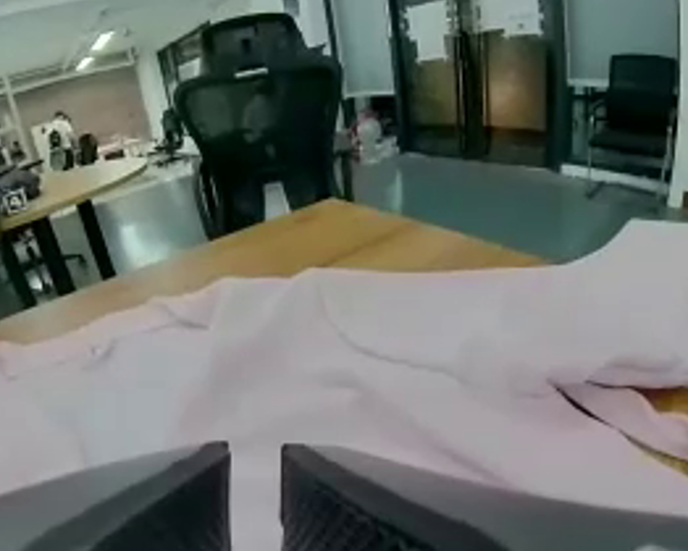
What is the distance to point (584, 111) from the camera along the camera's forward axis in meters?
2.888

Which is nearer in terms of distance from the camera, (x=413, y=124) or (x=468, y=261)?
(x=468, y=261)

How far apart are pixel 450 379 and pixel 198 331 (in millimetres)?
205

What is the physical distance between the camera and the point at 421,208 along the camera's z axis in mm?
2839

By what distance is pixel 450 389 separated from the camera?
0.237m

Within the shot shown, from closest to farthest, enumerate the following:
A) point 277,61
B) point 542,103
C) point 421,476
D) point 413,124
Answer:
point 421,476 → point 277,61 → point 542,103 → point 413,124

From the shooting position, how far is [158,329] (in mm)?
329

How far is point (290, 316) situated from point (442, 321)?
0.116m

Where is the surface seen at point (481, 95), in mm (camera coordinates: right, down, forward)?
(1304, -1604, 3448)

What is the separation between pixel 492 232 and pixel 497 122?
161.4 centimetres

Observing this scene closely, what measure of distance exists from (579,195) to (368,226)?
9.360 feet

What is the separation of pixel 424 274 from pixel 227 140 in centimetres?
97.8

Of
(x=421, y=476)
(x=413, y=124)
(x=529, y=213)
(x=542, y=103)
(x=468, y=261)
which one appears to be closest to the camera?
(x=421, y=476)

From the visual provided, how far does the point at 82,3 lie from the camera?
10.575 ft

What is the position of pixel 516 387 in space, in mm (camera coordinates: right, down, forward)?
(102, 65, 231)

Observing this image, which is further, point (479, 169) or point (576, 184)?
point (479, 169)

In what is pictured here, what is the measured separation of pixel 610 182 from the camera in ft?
9.349

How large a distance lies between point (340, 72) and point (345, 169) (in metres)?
0.481

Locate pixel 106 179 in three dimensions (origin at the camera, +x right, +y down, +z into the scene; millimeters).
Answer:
(-828, -342, 1203)

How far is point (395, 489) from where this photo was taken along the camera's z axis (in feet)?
0.266

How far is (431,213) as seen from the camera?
2.737 metres

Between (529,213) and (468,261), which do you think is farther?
(529,213)

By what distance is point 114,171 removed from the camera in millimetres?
1286
